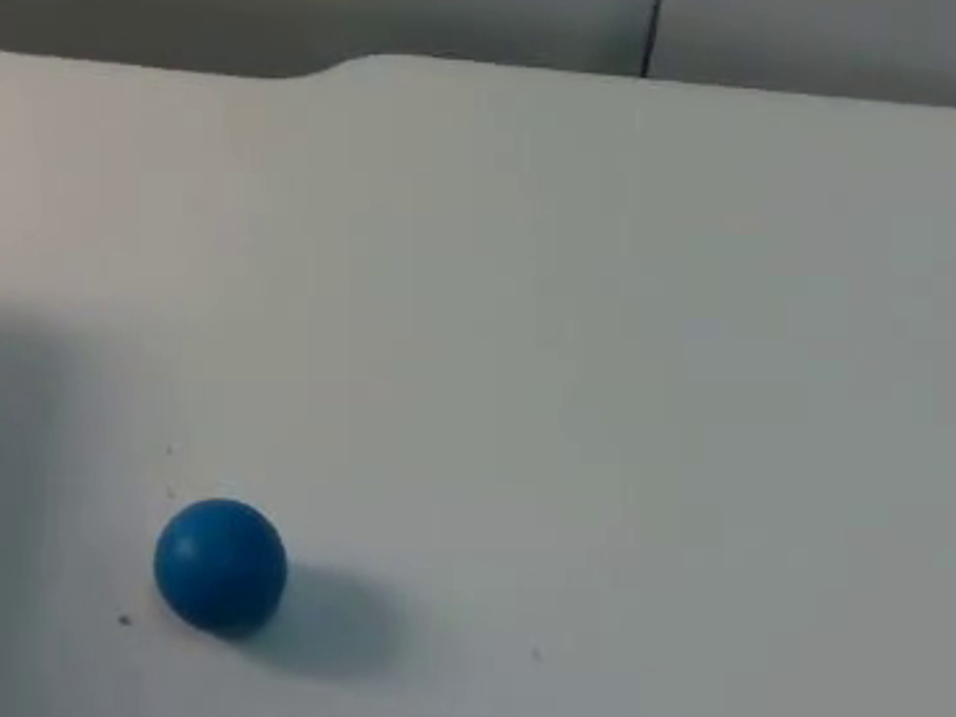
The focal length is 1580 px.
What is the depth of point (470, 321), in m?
0.644
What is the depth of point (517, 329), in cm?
64.6
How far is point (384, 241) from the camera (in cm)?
67.0
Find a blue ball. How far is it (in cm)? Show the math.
Location: (222, 561)
Endpoints: (157, 544), (283, 586)
Size in pixels = √((283 - 157)² + (586 - 544)²) = 133 px
Real size ≈ 4.3 cm
Depth = focal length × real size / size in pixels = 1580 × 4.3 / 133 = 51.1 cm
